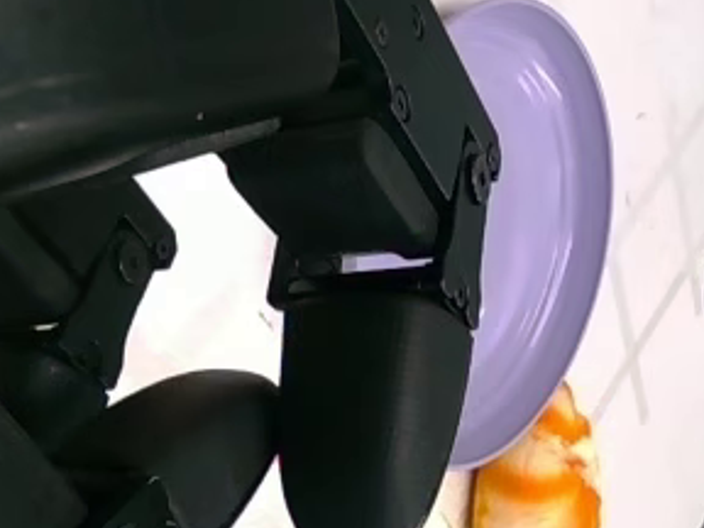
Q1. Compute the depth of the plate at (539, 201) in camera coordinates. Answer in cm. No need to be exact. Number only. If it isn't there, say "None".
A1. 47

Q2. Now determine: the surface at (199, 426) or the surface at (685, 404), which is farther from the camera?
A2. surface at (685, 404)

